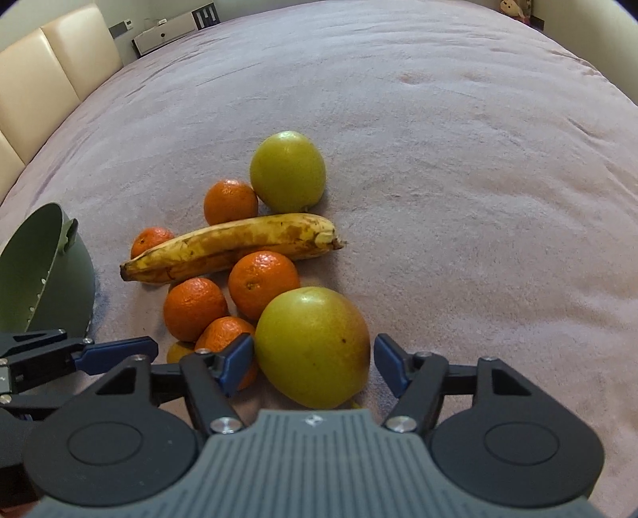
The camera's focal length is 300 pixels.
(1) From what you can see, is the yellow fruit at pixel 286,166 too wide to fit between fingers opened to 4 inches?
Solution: No
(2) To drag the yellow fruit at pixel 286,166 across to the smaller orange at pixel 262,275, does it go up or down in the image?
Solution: down
